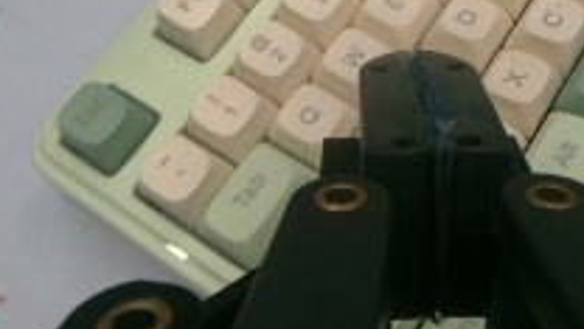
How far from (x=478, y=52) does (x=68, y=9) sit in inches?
6.09

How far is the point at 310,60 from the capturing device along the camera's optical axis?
0.15 meters

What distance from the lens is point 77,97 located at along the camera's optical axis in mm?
159

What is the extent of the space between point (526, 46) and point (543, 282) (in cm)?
9.5

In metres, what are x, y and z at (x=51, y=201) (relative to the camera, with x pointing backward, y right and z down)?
(-0.198, -0.072, 0.011)

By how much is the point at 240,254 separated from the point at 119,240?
0.06 meters

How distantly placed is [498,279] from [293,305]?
0.04 m

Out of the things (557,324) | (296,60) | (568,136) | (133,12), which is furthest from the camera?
(133,12)

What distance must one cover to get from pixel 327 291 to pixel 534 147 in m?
0.09

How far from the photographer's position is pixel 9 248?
195mm

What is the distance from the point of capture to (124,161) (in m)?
0.16

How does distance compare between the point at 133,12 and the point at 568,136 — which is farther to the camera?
the point at 133,12

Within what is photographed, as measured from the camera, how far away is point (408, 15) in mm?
153

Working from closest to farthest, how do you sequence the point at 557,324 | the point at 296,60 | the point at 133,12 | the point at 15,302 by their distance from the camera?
the point at 557,324 < the point at 296,60 < the point at 15,302 < the point at 133,12

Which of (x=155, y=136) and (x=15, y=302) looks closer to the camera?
(x=155, y=136)

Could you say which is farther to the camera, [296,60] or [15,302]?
[15,302]

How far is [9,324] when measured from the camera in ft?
0.60

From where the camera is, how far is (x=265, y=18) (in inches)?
6.55

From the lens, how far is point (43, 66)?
0.22 m

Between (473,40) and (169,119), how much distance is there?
0.261 ft

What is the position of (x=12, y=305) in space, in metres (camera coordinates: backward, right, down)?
(-0.187, -0.078, 0.040)

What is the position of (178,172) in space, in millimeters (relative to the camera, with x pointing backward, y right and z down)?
(-147, -26, 2)

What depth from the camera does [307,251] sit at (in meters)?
0.07
